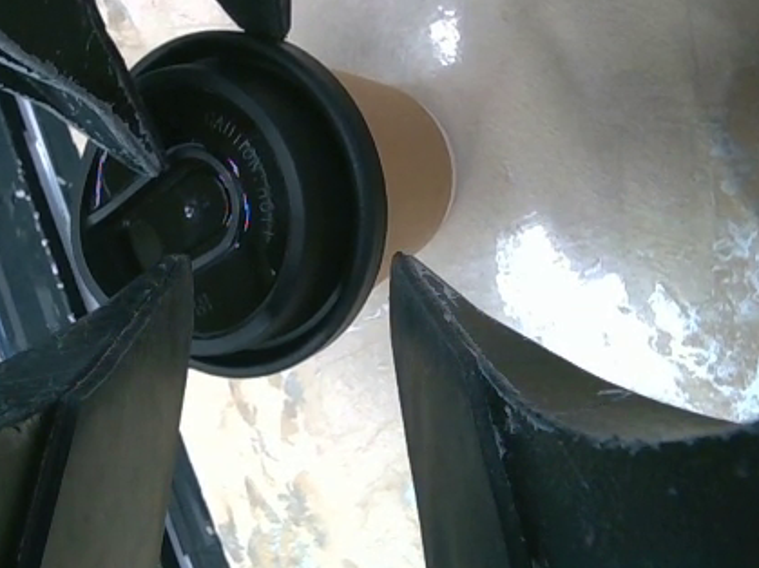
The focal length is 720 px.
jaw tips to the black lid at (270, 190) forward along the tool axis: 19 millimetres
side shift to align with the black lid at (270, 190): 4 millimetres left
